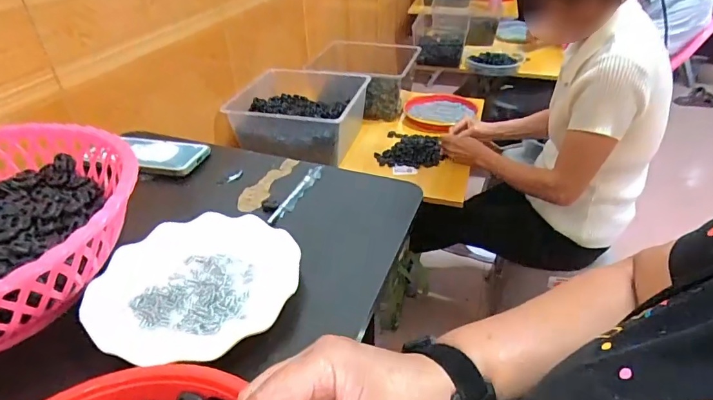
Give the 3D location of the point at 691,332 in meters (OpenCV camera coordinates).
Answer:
(0.154, 0.061, 0.198)

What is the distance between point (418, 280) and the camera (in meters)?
1.35

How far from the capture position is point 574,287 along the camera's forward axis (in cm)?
35.7

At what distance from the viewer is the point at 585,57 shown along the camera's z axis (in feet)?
2.75

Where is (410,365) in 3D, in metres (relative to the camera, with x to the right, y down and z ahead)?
(0.032, 0.097, 0.257)

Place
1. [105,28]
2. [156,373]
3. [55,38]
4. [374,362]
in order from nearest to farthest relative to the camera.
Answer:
[374,362], [156,373], [55,38], [105,28]

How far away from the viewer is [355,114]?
4.302 feet

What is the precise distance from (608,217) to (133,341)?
920mm

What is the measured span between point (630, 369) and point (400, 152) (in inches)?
36.59

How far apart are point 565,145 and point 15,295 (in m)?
0.84

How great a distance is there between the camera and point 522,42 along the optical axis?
180.7 cm

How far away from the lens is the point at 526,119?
44.04 inches

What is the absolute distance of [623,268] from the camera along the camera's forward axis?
360mm

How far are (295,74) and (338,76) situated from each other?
0.369ft

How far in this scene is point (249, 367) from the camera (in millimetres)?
379

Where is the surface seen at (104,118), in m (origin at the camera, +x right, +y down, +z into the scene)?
(-0.406, -0.132, 0.728)

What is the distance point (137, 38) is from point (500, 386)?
80.1 centimetres

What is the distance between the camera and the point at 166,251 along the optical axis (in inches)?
18.41

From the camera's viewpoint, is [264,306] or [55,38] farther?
[55,38]

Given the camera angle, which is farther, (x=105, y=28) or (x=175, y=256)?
(x=105, y=28)

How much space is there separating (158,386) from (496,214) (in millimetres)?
888

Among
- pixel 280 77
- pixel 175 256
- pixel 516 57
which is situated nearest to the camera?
pixel 175 256

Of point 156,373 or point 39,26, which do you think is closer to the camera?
point 156,373
